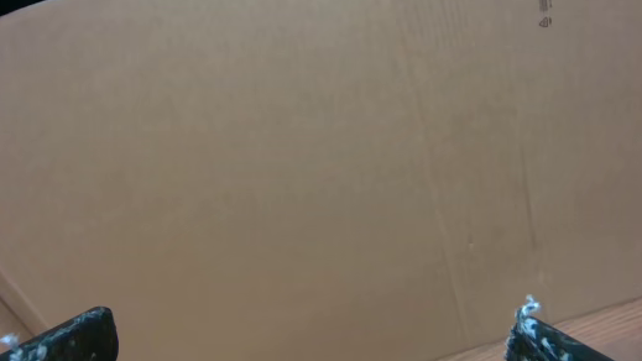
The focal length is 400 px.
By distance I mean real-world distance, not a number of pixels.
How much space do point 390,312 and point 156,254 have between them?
39.8 centimetres

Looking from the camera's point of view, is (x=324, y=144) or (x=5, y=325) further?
(x=5, y=325)

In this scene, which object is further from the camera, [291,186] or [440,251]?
[440,251]

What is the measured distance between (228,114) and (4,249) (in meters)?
0.42

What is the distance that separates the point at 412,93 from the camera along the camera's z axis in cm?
54.3

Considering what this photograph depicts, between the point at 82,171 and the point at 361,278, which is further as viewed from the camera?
the point at 361,278

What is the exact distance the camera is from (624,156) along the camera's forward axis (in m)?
0.59

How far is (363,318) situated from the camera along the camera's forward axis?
69.0cm

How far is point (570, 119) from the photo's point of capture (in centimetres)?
56.6

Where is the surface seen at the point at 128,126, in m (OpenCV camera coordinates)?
(-0.263, -0.073, 0.546)

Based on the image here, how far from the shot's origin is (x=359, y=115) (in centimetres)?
55.2

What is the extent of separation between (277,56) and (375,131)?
0.17 metres

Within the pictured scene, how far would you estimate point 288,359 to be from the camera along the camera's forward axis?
0.72 metres

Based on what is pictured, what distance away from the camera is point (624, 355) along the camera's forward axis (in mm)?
625

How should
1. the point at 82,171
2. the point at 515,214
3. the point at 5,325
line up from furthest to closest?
the point at 5,325
the point at 515,214
the point at 82,171

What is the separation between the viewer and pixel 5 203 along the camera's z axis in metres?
0.58

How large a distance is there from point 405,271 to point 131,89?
0.49 m

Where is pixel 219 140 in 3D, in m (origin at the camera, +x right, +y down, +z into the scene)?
(-0.141, -0.055, 0.558)

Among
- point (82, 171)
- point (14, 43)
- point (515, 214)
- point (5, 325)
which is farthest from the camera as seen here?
point (5, 325)

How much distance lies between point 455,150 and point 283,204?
261mm

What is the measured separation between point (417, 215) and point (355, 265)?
12.7cm

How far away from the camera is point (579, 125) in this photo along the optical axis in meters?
0.57

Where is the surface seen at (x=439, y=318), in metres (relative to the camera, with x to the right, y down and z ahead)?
(0.207, 0.241, 0.697)
